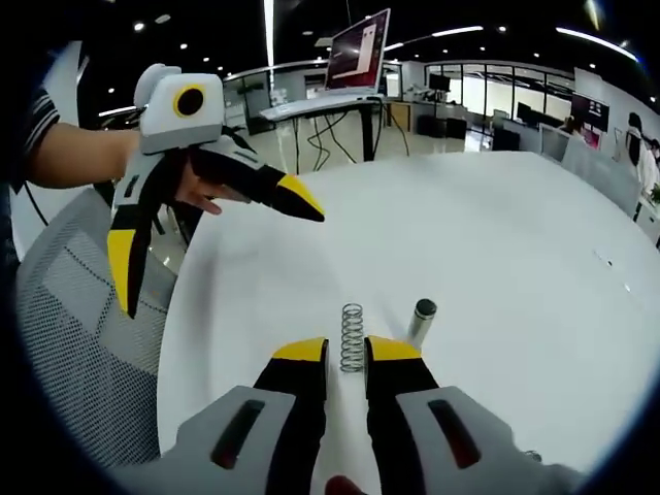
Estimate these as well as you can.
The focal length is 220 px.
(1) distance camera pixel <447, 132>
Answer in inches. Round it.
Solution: 153 in
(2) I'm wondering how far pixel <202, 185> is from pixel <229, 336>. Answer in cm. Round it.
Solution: 15 cm
